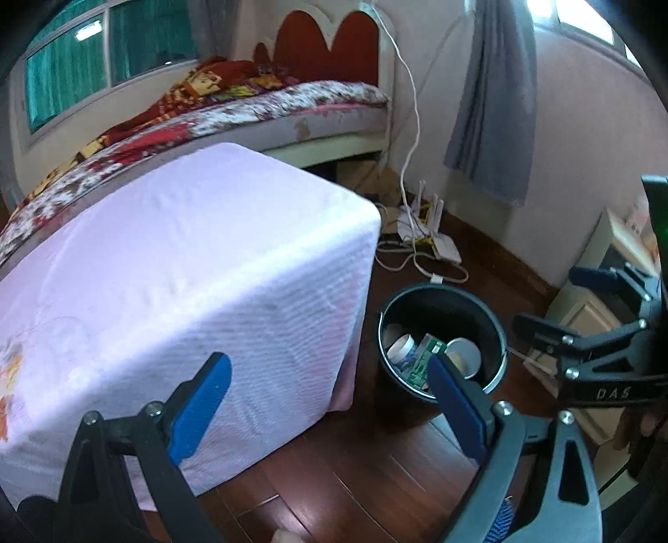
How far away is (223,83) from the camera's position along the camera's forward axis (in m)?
1.016

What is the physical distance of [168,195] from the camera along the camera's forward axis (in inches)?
14.02

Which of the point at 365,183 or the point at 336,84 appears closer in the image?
the point at 336,84

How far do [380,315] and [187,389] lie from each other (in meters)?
0.361

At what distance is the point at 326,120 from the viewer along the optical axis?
2.514 feet

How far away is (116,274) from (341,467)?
53.4cm

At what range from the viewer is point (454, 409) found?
7.9 centimetres

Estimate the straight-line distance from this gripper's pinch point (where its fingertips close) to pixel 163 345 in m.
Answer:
0.146

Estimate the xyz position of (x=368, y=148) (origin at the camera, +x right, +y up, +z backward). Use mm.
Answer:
(181, 587, -975)

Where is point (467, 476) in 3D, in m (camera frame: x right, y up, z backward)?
(0.320, -0.434, -0.388)

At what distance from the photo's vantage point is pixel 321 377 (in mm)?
364

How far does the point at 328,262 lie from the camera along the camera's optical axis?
0.251 meters

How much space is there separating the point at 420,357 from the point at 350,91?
3.036 ft

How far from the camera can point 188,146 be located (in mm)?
552

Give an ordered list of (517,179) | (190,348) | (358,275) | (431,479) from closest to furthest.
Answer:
(190,348)
(358,275)
(431,479)
(517,179)

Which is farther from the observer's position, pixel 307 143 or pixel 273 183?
pixel 307 143

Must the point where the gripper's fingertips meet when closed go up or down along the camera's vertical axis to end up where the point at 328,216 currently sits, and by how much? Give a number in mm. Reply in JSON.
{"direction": "up", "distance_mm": 108}

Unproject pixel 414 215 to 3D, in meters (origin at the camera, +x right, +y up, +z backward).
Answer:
(0.387, 0.303, -1.043)

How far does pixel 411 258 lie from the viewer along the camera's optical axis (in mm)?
886

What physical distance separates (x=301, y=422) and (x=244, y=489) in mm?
234

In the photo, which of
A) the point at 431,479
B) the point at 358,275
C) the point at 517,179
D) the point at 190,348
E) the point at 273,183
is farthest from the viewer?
the point at 517,179

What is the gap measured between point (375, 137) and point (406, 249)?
1.689 feet

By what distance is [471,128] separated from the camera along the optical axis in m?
0.584

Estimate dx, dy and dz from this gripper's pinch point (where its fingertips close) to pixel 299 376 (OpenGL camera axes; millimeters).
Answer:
(-36, -90, -202)

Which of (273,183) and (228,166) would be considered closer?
(273,183)

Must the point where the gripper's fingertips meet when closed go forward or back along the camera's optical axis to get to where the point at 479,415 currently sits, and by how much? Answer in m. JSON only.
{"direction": "back", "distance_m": 0.066}

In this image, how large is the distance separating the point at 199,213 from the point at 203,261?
107 millimetres
